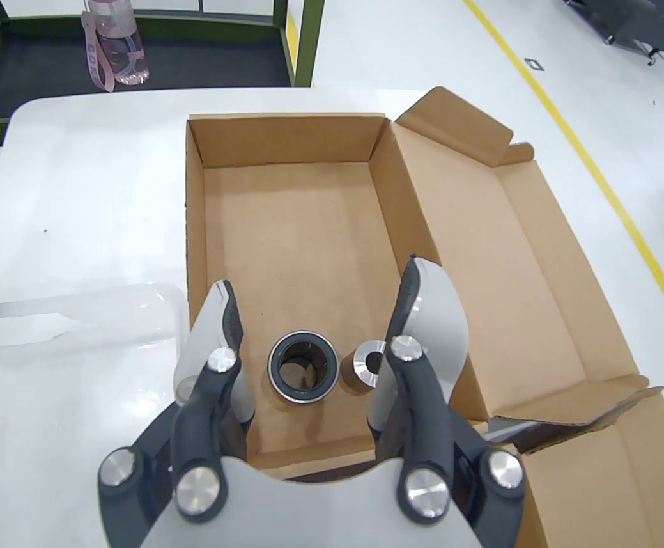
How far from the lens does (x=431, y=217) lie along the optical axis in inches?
11.61

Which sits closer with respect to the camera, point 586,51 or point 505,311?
point 505,311

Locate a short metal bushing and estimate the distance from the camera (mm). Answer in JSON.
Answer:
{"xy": [365, 366], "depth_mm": 241}

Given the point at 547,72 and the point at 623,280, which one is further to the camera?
the point at 547,72

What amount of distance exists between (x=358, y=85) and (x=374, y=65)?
0.197 meters

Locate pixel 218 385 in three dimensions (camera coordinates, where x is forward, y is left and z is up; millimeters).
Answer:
(81, 31, -30)

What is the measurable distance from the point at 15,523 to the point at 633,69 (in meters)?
3.826

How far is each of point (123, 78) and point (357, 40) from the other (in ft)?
4.445

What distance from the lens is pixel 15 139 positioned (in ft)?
1.098

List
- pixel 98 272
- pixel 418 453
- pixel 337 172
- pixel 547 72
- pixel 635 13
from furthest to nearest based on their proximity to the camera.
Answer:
pixel 635 13 → pixel 547 72 → pixel 337 172 → pixel 98 272 → pixel 418 453

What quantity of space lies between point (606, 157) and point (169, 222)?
2.183 m

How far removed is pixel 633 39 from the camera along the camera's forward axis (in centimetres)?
231.2

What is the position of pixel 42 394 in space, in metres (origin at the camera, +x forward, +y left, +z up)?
(0.240, 0.246, -0.102)

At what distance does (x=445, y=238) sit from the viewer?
29.1 cm

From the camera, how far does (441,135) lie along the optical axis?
0.371m

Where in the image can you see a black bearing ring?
[301, 366]

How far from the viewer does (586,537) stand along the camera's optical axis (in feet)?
0.709

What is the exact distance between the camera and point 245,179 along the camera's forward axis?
0.352 metres

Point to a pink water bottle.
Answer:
(112,38)

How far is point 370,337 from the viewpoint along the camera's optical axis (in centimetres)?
30.1
